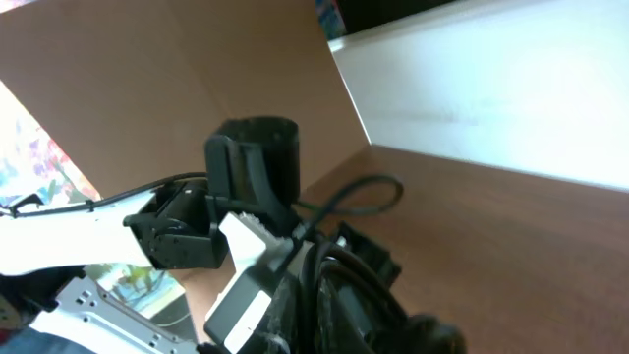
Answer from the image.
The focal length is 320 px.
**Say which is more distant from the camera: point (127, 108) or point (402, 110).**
Point (402, 110) is the farther one.

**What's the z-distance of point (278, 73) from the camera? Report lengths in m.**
Looks like 1.009 m.

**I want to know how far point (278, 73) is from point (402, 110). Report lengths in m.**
~0.403 m

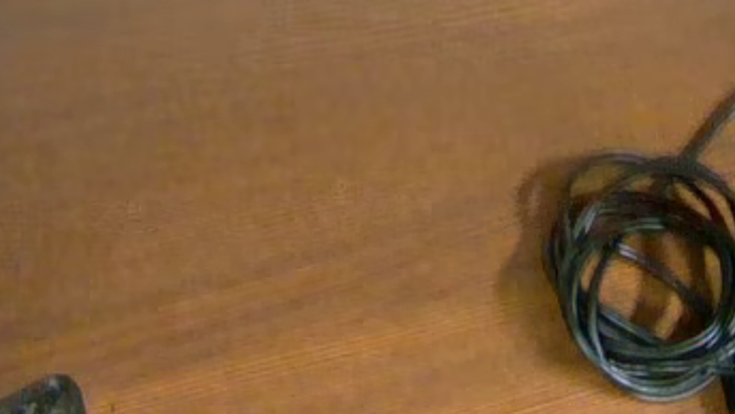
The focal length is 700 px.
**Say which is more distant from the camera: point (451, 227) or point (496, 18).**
Point (496, 18) is the farther one.

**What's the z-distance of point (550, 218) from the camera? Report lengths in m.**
Looks like 0.372 m.

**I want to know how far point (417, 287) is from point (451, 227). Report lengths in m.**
~0.039 m

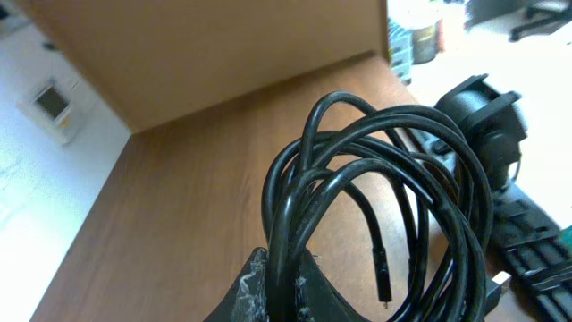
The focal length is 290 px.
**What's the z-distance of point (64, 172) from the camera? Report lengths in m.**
Looks like 0.670 m.

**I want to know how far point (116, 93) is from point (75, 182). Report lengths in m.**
~0.307 m

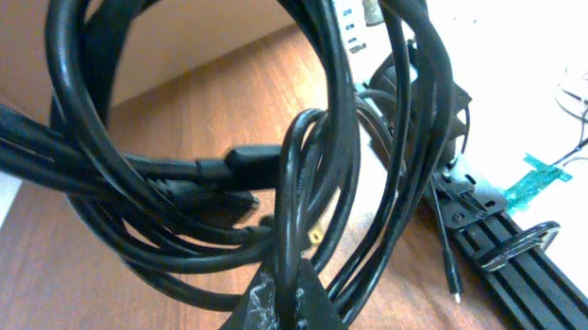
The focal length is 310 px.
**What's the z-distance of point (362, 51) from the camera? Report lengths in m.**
Looks like 0.613 m.

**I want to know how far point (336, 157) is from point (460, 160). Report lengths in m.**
~0.316 m

